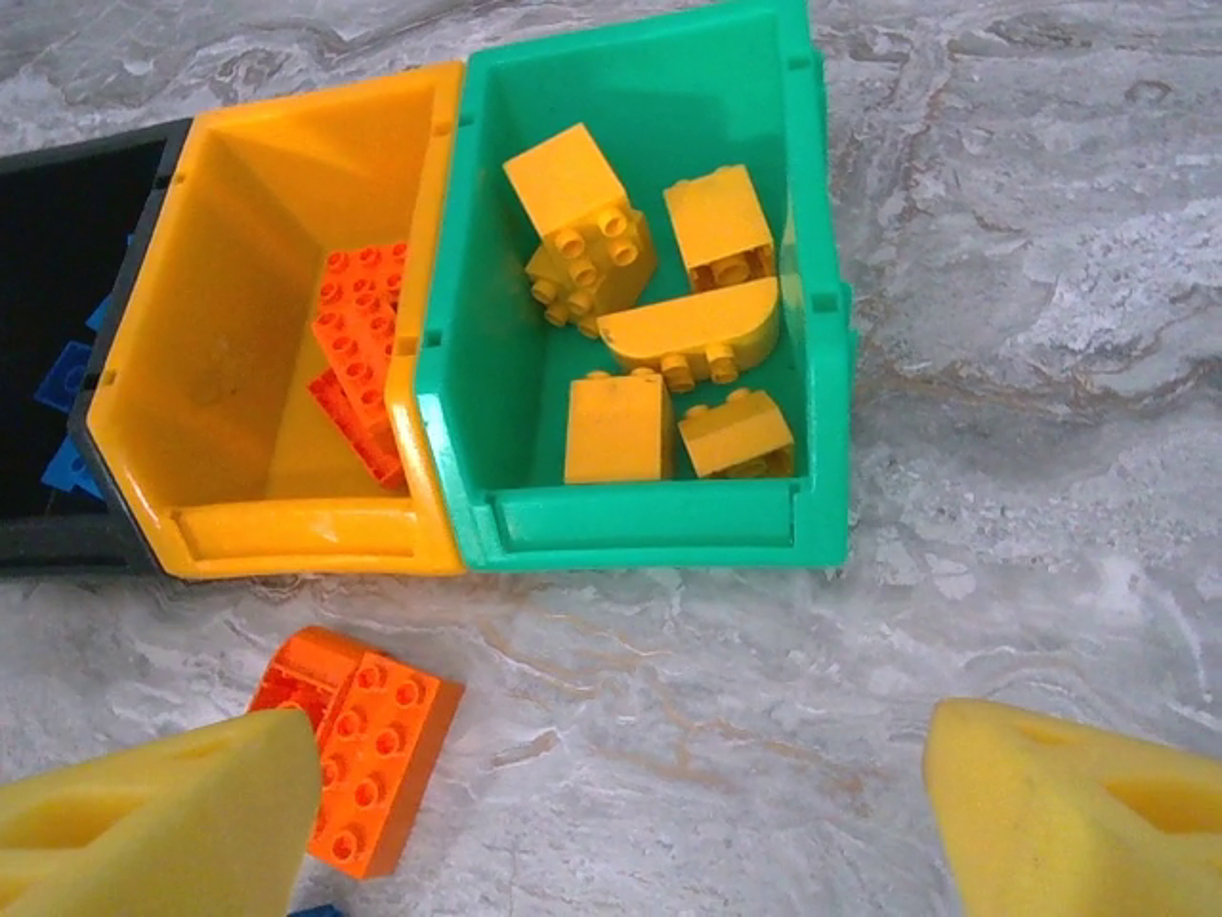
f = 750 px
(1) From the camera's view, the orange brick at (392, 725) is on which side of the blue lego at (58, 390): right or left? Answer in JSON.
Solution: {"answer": "right"}
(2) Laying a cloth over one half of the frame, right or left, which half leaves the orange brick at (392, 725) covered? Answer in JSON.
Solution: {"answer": "left"}
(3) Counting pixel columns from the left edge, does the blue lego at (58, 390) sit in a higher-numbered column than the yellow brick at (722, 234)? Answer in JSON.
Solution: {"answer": "no"}
